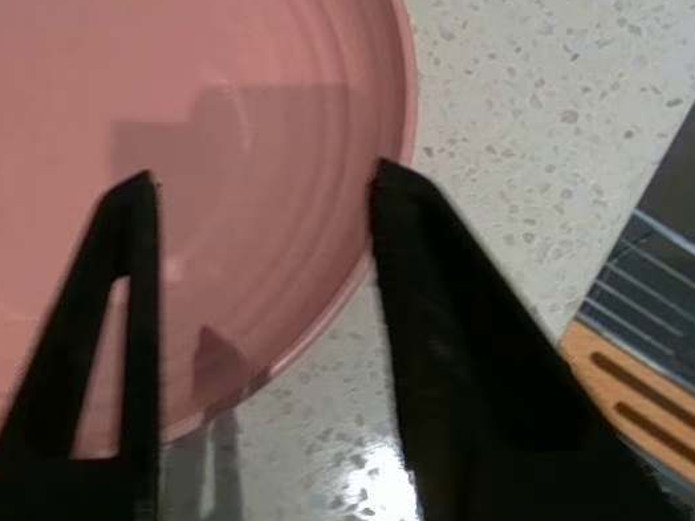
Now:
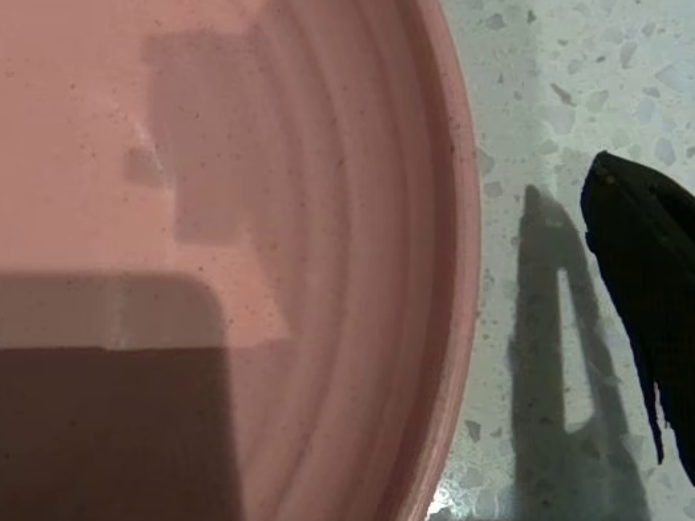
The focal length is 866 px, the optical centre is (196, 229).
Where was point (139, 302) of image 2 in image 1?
[234, 119]
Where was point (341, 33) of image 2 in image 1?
out of view
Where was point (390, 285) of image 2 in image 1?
[369, 77]
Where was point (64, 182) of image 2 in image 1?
[175, 64]
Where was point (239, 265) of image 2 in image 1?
[284, 90]
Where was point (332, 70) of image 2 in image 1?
out of view
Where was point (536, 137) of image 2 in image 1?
out of view
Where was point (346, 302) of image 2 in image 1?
[347, 95]
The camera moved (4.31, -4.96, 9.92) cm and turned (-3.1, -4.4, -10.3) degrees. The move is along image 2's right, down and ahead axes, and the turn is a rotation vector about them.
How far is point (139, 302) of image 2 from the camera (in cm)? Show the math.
In image 1: (234, 119)
Lens distortion: small
Corrected for the turn = (234, 119) rotated by (3.1, 4.4, 10.3) degrees = (325, 85)
Disparity in y = 85 - 302 = -217 px
Pixels from centre = 85 - 229 = -144 px
Depth = (focal length * move down - pixels from centre * move ahead) / disparity = (866 * (-4.96) - (-144) * 9.92) / (-217) = (-4295.36 - (-1428.48)) / (-217) = -2866.88 / (-217) = 13.2 cm
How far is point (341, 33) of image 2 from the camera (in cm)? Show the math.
In image 1: out of view, so can't triangulate
Estimated depth ≈ 13.2 cm
